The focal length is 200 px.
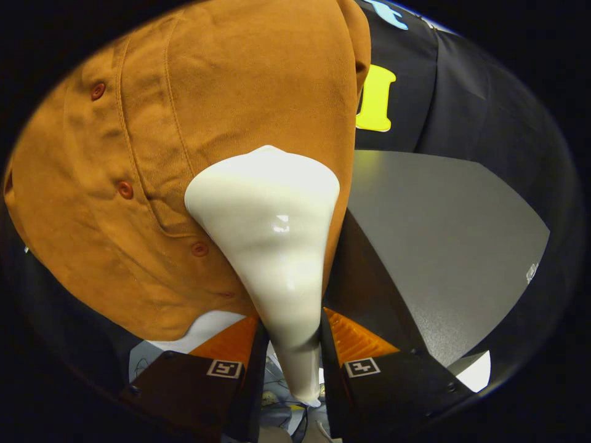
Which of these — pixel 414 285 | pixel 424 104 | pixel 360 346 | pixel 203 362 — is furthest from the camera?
pixel 424 104

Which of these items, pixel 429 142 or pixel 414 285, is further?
pixel 429 142

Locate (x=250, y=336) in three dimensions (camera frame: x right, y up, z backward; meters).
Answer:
(-0.027, -0.077, -0.098)

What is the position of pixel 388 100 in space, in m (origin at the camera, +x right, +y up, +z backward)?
(0.329, 0.498, -0.534)

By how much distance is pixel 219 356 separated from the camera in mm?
73

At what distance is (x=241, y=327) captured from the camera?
4.32 inches

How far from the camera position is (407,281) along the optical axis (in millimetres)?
126

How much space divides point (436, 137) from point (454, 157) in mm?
132

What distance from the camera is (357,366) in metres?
0.060

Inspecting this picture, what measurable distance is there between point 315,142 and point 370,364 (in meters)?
0.140

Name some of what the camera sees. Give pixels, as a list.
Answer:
- brown shirt (191, 154)
- garment steamer (271, 247)
- grey table (449, 247)

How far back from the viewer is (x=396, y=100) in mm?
539

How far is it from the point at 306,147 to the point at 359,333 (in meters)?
0.133

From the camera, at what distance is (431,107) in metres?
0.582

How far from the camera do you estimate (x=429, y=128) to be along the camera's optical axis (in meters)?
0.658

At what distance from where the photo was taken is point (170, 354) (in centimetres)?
5.9

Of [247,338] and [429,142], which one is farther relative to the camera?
[429,142]

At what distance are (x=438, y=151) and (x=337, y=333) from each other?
97.7 centimetres
